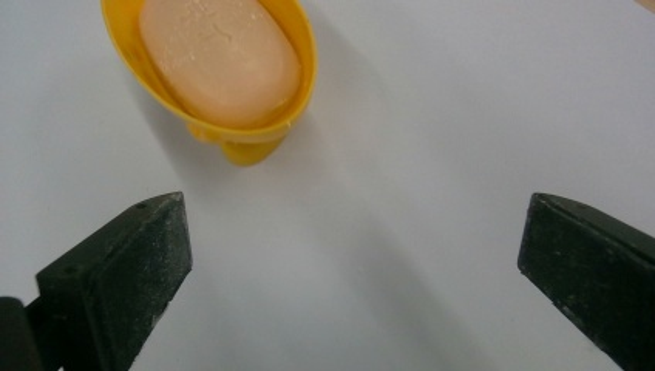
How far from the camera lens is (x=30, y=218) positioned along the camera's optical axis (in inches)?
6.70

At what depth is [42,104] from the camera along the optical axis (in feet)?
0.638

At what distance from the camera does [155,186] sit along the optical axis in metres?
0.173

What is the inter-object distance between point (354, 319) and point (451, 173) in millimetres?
85

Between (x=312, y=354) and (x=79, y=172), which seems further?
(x=79, y=172)

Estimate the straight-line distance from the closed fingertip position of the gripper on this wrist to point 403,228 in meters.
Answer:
0.057

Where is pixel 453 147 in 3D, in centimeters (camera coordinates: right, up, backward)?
(6.6, 2.0, -17.4)

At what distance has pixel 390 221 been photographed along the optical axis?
16.2 cm

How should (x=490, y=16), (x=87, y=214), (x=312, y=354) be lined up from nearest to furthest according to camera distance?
(x=312, y=354) → (x=87, y=214) → (x=490, y=16)

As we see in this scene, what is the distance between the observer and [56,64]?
8.05 inches

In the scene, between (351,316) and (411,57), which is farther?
(411,57)

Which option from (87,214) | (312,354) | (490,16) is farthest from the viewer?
(490,16)

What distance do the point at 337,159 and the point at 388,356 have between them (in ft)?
0.309

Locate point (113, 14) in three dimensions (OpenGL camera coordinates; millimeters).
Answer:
(-95, 77, -149)

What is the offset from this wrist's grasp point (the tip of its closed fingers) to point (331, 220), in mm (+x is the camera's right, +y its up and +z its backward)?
(-6, -8, -51)

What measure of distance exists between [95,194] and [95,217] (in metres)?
0.013

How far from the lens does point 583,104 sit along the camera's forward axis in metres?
0.181

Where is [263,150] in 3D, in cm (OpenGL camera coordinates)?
(-3.2, 1.8, -17.0)

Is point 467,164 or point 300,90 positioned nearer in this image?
point 300,90

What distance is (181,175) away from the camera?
175mm

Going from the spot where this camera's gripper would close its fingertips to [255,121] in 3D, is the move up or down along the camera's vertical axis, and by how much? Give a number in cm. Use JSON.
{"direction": "up", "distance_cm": 3.6}

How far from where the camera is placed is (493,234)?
15.8 centimetres

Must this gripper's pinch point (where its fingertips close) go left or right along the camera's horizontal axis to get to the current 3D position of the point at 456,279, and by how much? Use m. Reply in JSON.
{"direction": "right", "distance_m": 0.050}

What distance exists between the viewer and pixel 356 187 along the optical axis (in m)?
0.169

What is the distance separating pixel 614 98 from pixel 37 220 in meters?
0.311

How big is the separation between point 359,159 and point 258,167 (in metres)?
0.052
